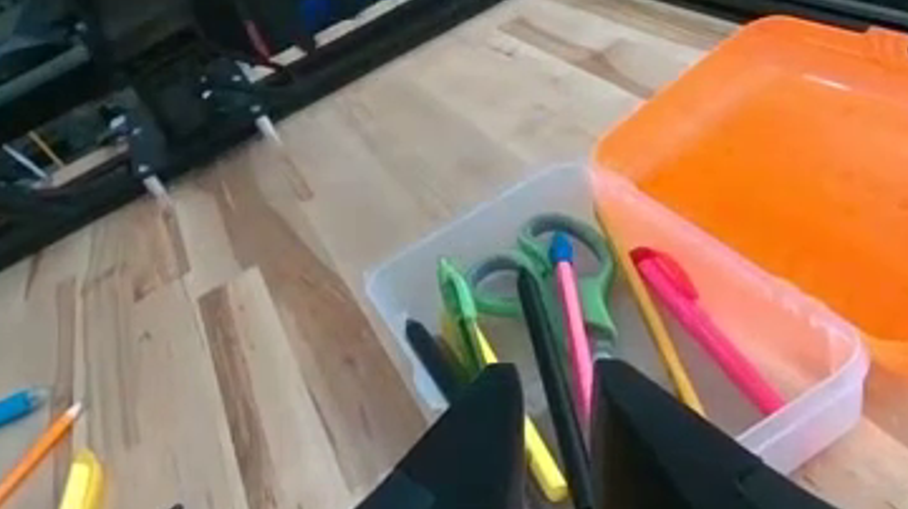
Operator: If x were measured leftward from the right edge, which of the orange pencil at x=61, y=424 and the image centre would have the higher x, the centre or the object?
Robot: The object
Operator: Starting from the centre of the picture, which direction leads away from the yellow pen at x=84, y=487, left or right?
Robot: Right
